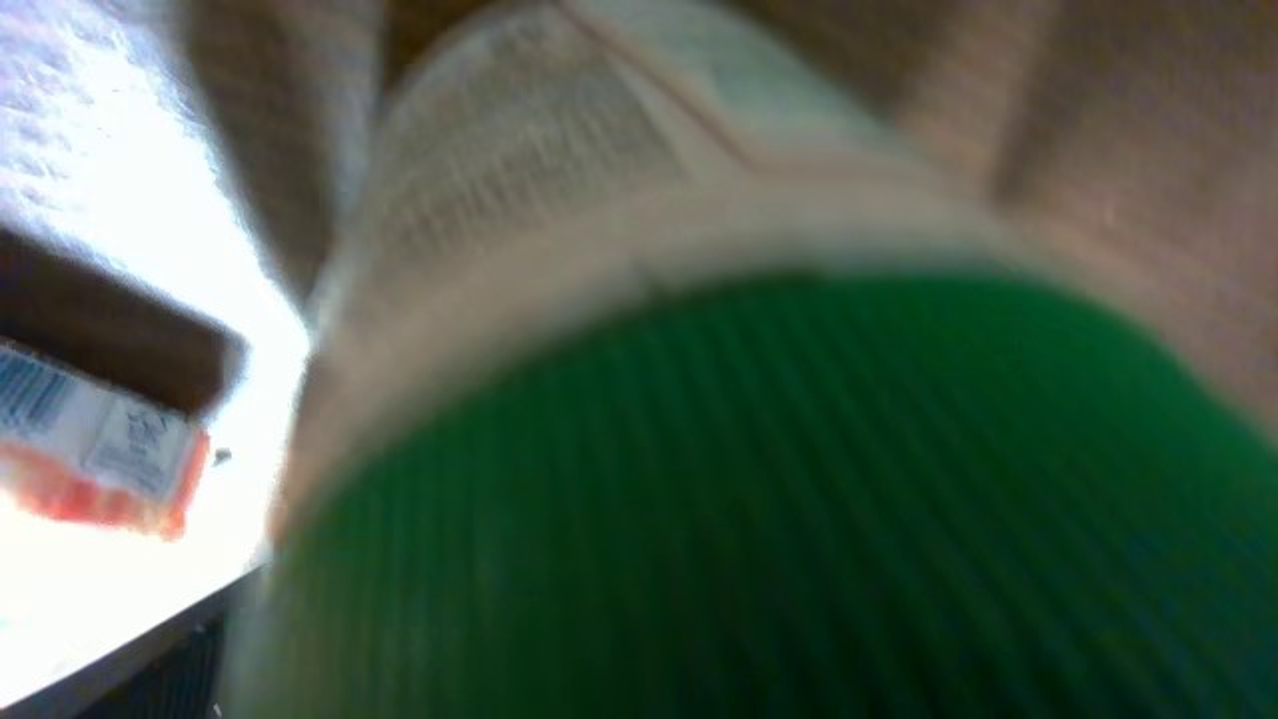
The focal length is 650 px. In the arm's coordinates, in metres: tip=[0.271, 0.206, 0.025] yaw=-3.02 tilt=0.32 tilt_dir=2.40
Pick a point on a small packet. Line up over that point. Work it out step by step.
Small packet: at (104, 452)
Spot straight below the gripper: (593, 423)
Error right in the picture ≈ -0.069 m
Error up in the picture ≈ 0.023 m (as if seen from straight overhead; perspective puts the point's pixel below the landing spot)
Picture right, in the arm's axes = (cos(yaw), sin(yaw)) = (cos(-3.02), sin(-3.02)) = (-0.993, -0.121)
Picture up, in the arm's axes = (-sin(yaw), cos(yaw)) = (0.121, -0.993)
Move = error right × picture right + error up × picture up = -0.069 × (-0.993, -0.121) + 0.023 × (0.121, -0.993) = (0.071, -0.014) m
Goal = tip + move = (0.271, 0.206) + (0.071, -0.014) = (0.342, 0.192) m
Length of the move = √(0.071² + (-0.014)²) = 0.072 m
Lined up before the move (within 0.02 m)? 0.072 ≥ 0.02, so no
